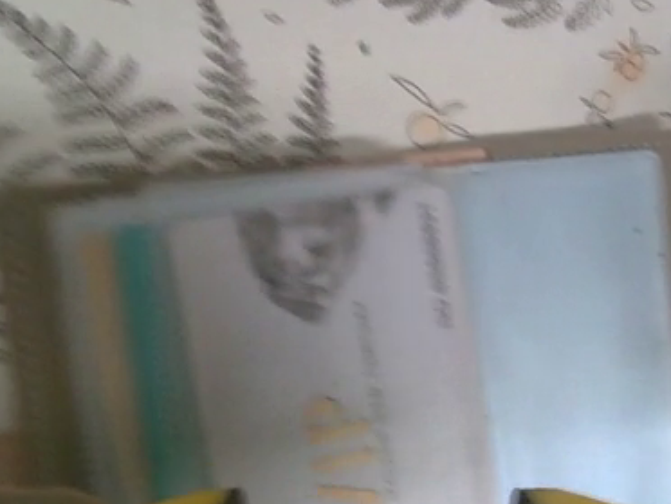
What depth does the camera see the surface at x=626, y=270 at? 166 millimeters.
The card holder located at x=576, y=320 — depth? 160 millimeters.
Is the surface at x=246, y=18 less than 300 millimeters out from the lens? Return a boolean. True
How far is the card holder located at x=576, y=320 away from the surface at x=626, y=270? 19 millimeters.
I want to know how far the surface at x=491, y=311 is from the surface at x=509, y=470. 35 millimeters.
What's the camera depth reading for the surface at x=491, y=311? 151 millimeters.
